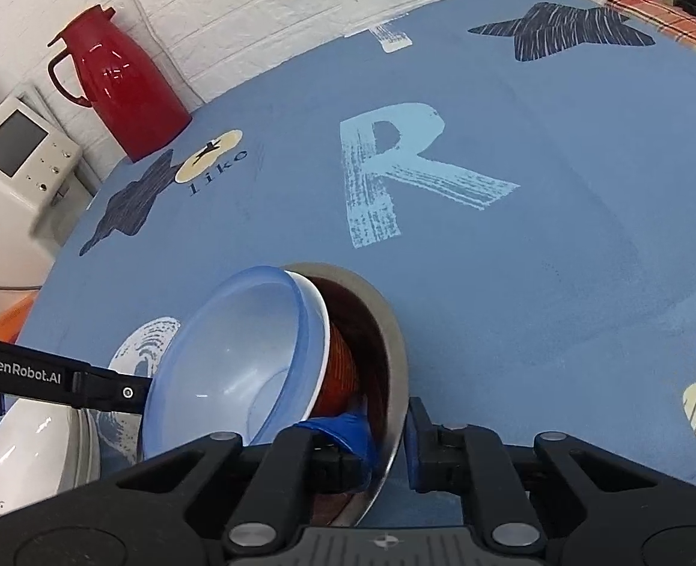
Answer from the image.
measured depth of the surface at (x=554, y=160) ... 27.4 cm
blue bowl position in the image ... (x=232, y=360)
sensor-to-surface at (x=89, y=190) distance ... 87.7 cm
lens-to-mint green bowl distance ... not in frame
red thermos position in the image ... (x=118, y=83)
